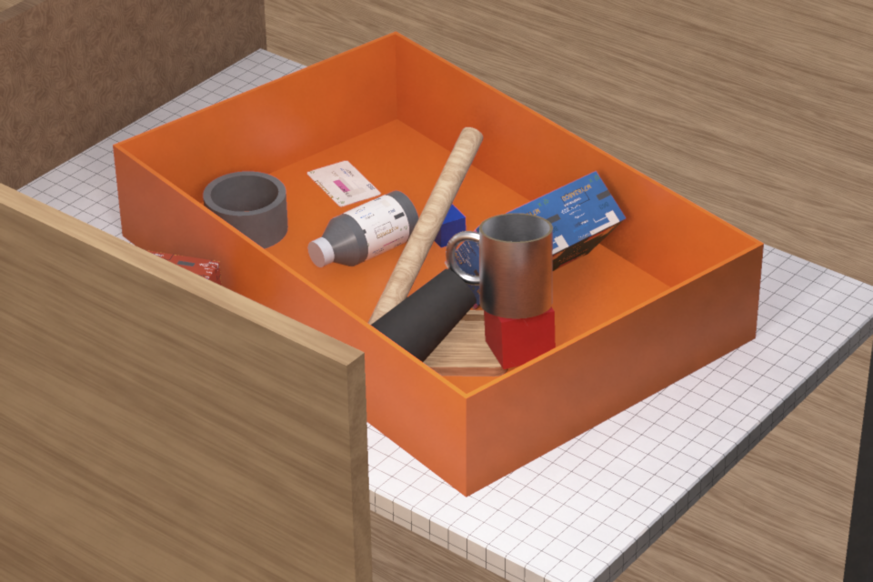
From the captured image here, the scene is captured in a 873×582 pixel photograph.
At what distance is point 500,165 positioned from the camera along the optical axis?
262.5 cm

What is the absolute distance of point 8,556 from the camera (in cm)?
203.6

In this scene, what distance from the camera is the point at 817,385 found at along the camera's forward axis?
7.743 ft

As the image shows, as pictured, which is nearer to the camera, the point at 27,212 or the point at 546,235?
the point at 27,212

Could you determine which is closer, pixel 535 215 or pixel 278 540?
pixel 278 540

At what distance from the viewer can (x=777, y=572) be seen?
3468mm

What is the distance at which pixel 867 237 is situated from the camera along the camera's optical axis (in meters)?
4.222

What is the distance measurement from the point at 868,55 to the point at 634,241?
2.457 metres

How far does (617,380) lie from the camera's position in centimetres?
225.7

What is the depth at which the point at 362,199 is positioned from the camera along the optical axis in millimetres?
2610

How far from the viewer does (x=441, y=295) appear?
2.277 meters

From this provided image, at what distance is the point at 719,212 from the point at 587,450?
212.1 cm

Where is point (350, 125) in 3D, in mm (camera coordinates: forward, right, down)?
(2713, -103, -198)

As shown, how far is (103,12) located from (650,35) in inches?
94.12

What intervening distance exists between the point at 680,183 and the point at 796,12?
76.3 centimetres

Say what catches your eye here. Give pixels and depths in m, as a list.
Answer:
- cup (427,315): 2.268 m

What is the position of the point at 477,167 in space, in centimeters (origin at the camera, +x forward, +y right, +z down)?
(266.4, 4.9, -14.5)

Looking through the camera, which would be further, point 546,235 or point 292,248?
point 292,248
